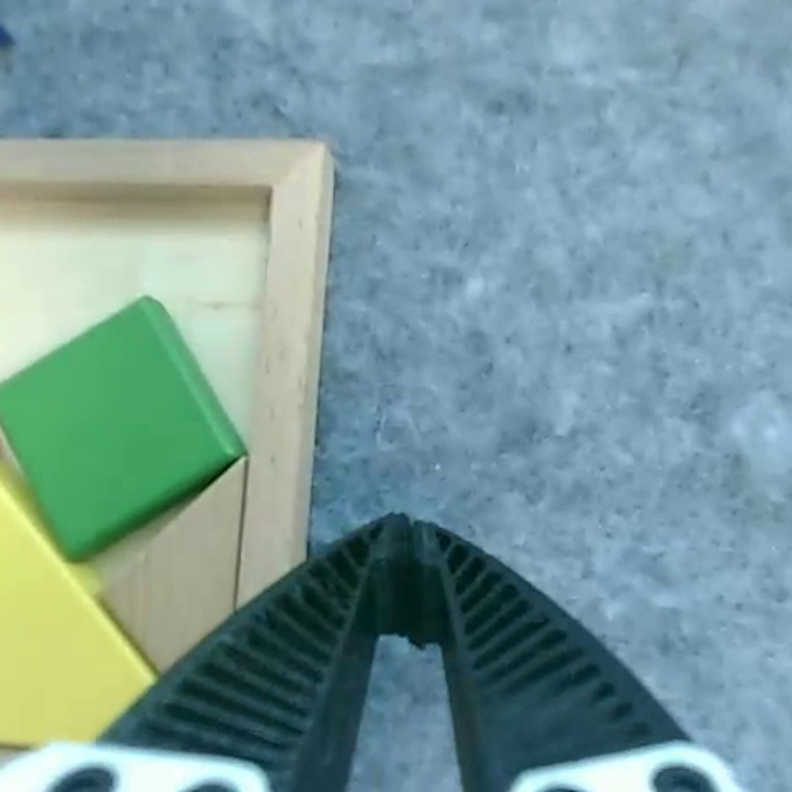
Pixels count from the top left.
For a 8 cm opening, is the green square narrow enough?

yes

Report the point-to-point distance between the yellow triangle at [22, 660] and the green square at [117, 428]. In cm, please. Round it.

about 4 cm

